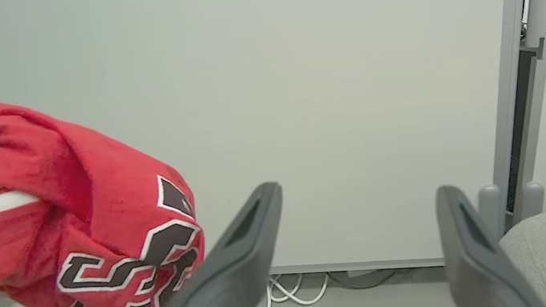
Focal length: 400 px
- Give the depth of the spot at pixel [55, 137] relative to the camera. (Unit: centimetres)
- 24.3 cm
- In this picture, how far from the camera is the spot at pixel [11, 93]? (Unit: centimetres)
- 80.9 cm
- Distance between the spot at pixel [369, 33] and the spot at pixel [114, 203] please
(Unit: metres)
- 0.509 m
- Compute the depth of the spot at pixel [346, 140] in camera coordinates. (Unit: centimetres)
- 69.5 cm
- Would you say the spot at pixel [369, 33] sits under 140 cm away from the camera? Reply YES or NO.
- YES
